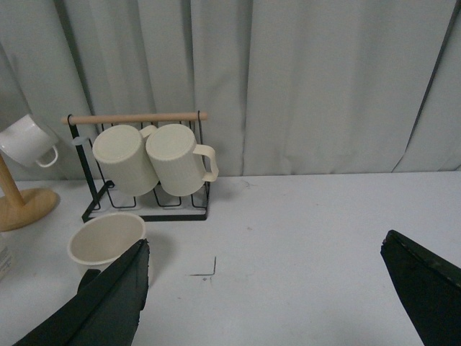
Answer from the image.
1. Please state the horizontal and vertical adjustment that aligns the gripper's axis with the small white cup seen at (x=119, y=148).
173 mm left, 104 mm down.
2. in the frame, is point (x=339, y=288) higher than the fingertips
No.
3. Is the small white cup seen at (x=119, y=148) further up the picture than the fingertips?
Yes.
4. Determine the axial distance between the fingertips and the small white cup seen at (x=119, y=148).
Approximately 307 mm.
